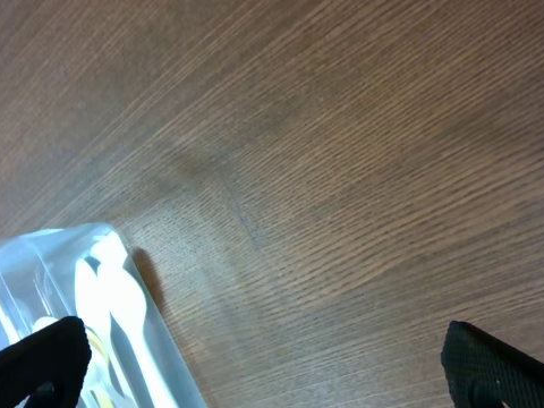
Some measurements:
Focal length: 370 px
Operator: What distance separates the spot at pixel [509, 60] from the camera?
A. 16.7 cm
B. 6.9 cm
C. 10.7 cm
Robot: A
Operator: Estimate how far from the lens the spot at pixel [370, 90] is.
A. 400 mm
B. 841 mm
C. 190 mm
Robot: C
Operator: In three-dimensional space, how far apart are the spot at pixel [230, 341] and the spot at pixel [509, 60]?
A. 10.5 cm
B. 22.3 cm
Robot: B
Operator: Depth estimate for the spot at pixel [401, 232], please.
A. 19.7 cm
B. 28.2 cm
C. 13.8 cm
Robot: A
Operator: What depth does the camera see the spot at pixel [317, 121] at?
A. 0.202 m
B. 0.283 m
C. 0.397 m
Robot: A
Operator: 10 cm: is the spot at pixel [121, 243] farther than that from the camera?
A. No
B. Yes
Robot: B
